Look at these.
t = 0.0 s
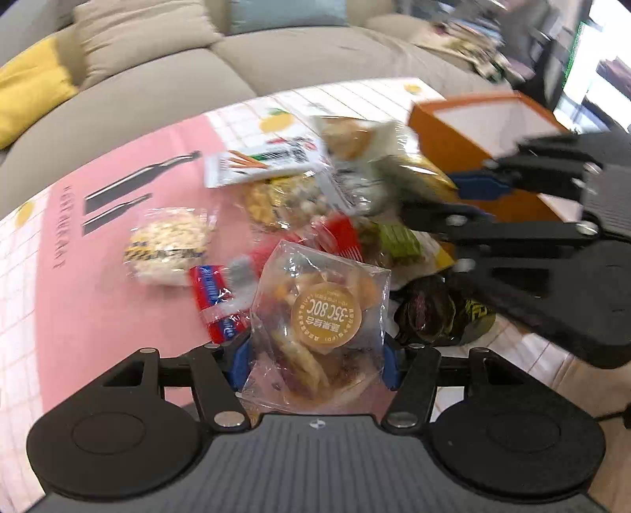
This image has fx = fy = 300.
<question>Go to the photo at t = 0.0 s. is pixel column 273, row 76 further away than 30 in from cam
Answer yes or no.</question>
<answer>No</answer>
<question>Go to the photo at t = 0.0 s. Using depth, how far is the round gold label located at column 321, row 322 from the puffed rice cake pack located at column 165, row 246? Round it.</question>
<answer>8 in</answer>
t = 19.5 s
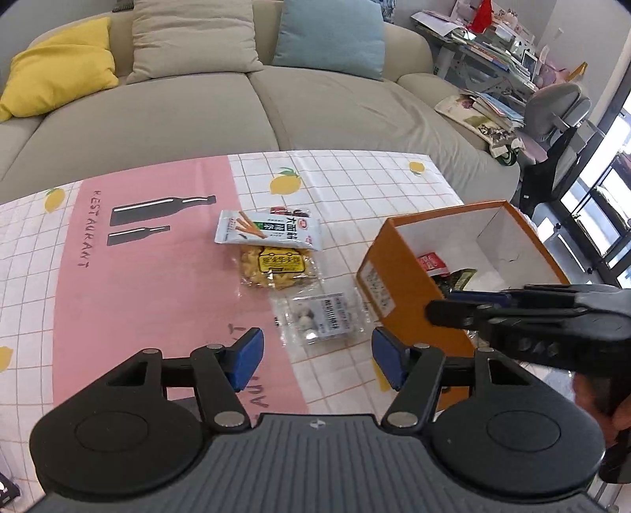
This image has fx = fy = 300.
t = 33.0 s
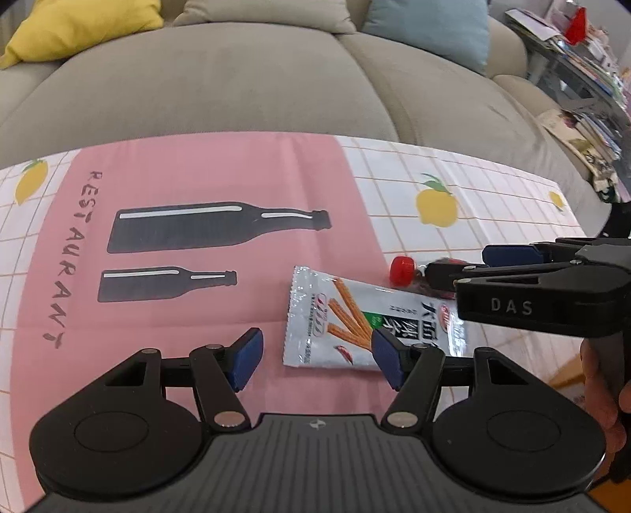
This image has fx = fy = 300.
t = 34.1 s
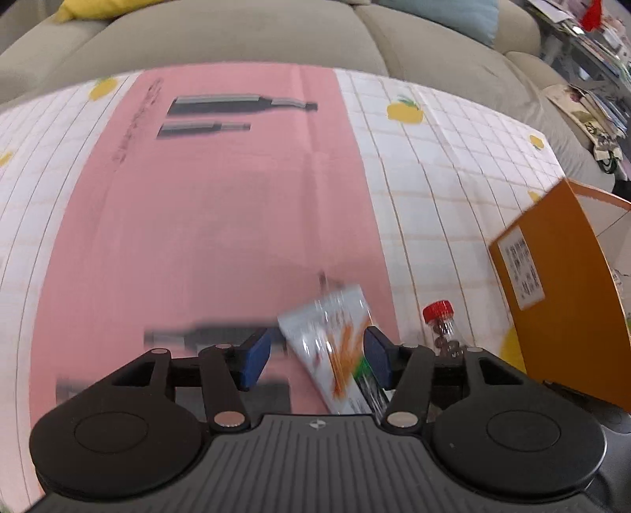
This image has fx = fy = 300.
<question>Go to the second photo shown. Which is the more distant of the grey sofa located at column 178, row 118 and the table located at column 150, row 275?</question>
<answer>The grey sofa lies farther out.</answer>
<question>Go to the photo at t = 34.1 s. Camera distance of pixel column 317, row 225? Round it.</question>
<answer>Roughly 9 in from the viewpoint.</answer>
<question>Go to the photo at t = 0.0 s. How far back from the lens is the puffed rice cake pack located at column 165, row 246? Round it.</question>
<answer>Depth: 10 in.</answer>
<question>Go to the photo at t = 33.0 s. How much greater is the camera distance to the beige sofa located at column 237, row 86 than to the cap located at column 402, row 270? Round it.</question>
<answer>It's 5 in deeper.</answer>
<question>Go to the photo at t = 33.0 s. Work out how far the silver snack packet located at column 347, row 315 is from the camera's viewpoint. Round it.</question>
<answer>I'd estimate 7 in.</answer>
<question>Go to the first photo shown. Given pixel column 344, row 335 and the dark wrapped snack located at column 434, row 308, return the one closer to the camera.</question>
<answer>Pixel column 344, row 335 is nearer the lens.</answer>
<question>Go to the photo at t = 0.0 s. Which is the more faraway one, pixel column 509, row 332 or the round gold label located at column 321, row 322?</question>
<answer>Pixel column 509, row 332 is more distant.</answer>
